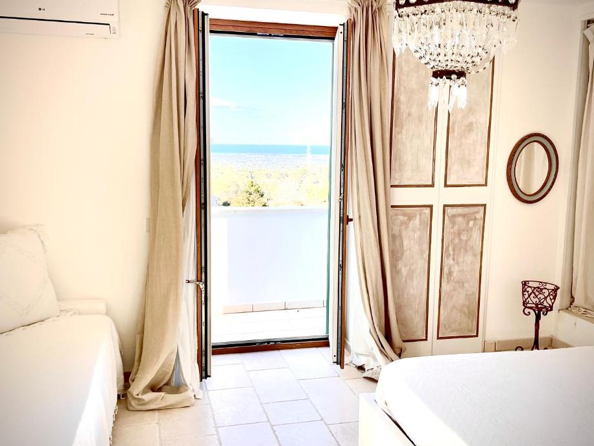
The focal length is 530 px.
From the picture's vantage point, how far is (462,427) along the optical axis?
198 cm

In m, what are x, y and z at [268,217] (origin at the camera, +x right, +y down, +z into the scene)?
(-0.27, -0.05, 5.16)

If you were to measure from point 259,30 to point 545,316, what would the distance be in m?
3.02

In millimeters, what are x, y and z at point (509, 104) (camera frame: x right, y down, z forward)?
(1527, -849, 3851)

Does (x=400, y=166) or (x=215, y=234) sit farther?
(x=215, y=234)

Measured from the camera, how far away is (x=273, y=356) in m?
3.96

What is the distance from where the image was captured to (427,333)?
12.8 feet

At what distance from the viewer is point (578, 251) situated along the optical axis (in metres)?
4.03

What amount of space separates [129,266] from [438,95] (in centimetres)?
218

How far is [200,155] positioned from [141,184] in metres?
0.40

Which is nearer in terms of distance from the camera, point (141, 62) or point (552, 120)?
point (141, 62)

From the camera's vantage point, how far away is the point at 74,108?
3152 millimetres

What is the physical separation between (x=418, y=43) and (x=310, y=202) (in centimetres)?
448

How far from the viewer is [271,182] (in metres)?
6.30

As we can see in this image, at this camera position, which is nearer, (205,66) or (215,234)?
(205,66)

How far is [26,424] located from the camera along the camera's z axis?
1.90m

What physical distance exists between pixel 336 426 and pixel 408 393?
869 mm

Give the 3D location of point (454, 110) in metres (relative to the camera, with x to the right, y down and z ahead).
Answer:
(1.10, -0.78, 3.73)

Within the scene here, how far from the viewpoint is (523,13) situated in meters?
3.78

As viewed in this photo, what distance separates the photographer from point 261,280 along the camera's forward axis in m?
5.16

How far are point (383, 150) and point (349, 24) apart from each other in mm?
847

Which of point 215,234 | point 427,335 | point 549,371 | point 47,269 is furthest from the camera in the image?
point 215,234

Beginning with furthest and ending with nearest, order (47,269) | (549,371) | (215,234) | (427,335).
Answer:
1. (215,234)
2. (427,335)
3. (47,269)
4. (549,371)
